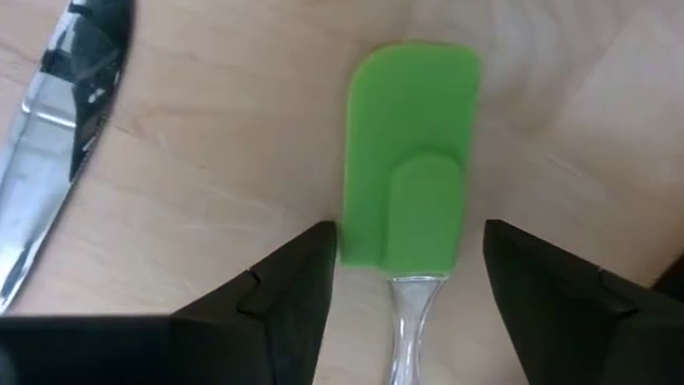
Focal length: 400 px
sideways move needed to align with the knife blade @ (62,129)? In inches, please. Digits only. Positive means right. -3
Tell me the distance between the camera and the green spatula @ (413,178). In inches, please. Digits only. 4
